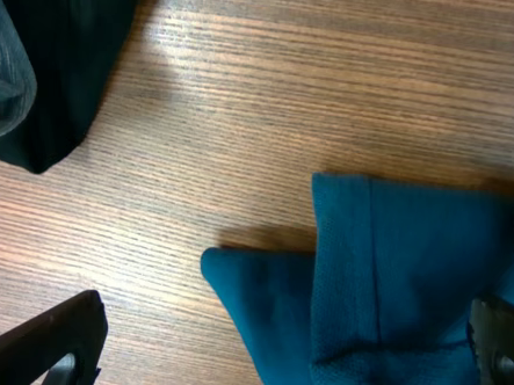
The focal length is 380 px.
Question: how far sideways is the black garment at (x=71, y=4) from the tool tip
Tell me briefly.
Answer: For the black garment at (x=71, y=4): 7.1 centimeters to the left.

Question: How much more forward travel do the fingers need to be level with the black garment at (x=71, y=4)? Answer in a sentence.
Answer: I'd say 6.5 centimeters.

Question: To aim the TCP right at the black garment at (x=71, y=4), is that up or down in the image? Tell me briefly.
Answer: Up from the camera's view.

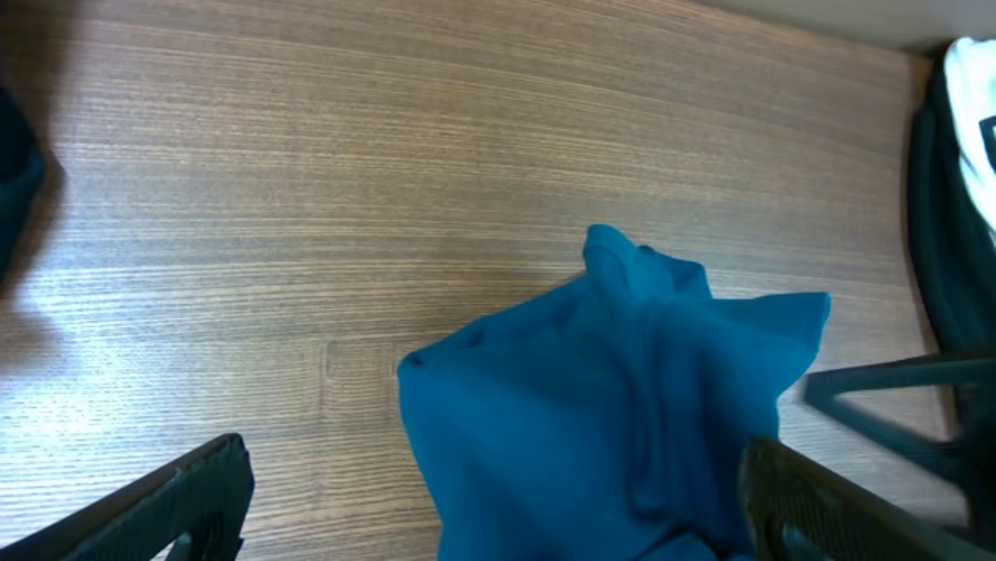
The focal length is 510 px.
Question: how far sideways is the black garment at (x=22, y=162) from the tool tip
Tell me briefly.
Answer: For the black garment at (x=22, y=162): 22.9 centimeters to the left.

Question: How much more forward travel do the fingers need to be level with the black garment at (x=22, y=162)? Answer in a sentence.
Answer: I'd say 17.0 centimeters.

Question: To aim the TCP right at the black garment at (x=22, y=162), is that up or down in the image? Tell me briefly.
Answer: Up from the camera's view.

